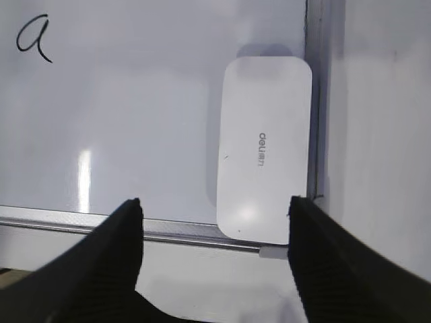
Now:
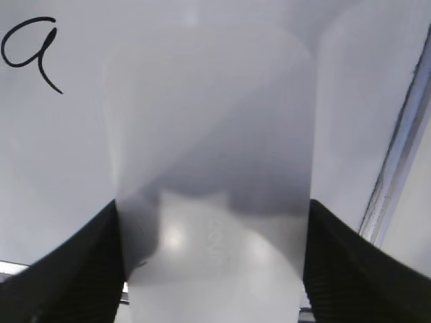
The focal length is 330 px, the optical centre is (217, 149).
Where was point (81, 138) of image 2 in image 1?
[65, 94]
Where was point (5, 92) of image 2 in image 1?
[17, 71]
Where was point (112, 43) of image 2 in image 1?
[83, 21]
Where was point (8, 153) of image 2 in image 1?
[18, 116]
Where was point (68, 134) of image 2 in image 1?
[56, 92]
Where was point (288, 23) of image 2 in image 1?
out of view
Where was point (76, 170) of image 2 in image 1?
[62, 121]
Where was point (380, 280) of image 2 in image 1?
on the gripper
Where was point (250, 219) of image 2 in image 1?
out of view
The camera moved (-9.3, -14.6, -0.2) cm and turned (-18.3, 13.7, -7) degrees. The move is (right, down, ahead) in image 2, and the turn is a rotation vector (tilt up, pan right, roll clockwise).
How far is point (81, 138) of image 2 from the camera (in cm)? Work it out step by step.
In image 1: (65, 94)
Lens distortion: small
With the camera's turn undone = (65, 94) rotated by (18.3, -13.7, 7) degrees = (-58, -77)
Parallax in y = -77 - 138 = -215 px
Pixels from centre = -77 - 149 = -226 px
Depth = (focal length * move down - pixels from centre * move ahead) / parallax = (330 * (-14.6) - (-226) * (-0.2)) / (-215) = (-4818 - 45.2) / (-215) = -4863.2 / (-215) = 22.6 cm
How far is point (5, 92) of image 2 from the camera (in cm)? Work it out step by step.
In image 1: (17, 71)
Lens distortion: small
With the camera's turn undone = (17, 71) rotated by (18.3, -13.7, 7) degrees = (-142, -132)
Parallax in y = -132 - 92 = -224 px
Pixels from centre = -132 - 149 = -281 px
Depth = (focal length * move down - pixels from centre * move ahead) / parallax = (330 * (-14.6) - (-281) * (-0.2)) / (-224) = (-4818 - 56.2) / (-224) = -4874.2 / (-224) = 21.8 cm
